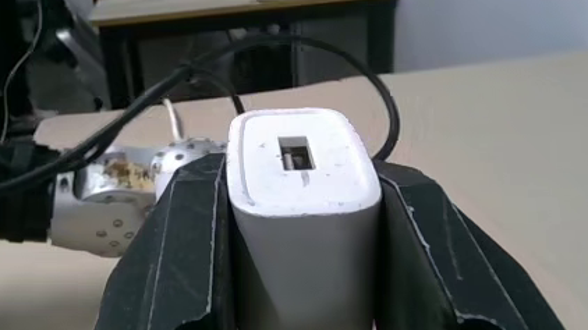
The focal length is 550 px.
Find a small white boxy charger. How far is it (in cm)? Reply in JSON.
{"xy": [301, 177], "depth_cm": 8.1}
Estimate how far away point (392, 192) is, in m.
0.078
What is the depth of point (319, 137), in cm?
9.1
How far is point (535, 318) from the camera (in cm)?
6.2
